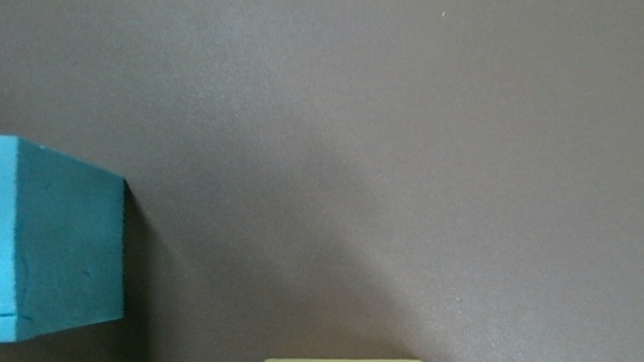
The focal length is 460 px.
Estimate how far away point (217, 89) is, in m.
0.192
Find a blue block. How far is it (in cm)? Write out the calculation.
Position in the image: (58, 204)
Opposite edges: (60, 154), (60, 329)
Apparent span = 329 − 154 = 175 px
Physical span ≈ 5.7 cm
Depth = focal length × physical span ÷ apparent span = 460 × 5.7 ÷ 175 = 15.0 cm
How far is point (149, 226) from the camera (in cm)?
18.8
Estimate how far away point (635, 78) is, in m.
0.198
